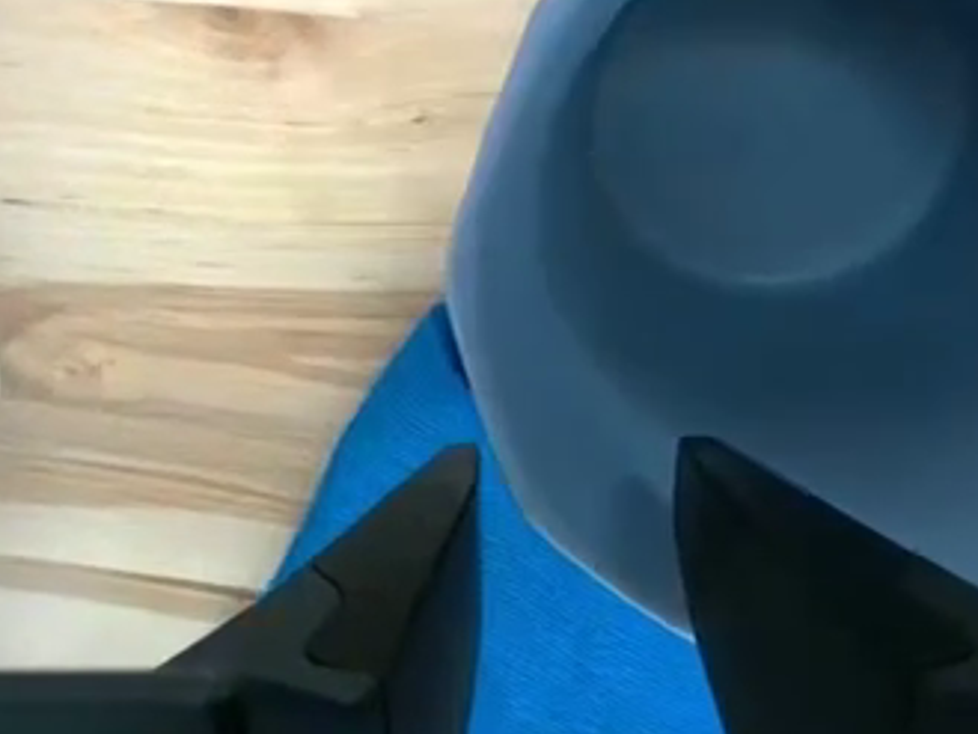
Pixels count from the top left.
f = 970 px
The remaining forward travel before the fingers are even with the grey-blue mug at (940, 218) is 61 millimeters.
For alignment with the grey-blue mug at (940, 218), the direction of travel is right.
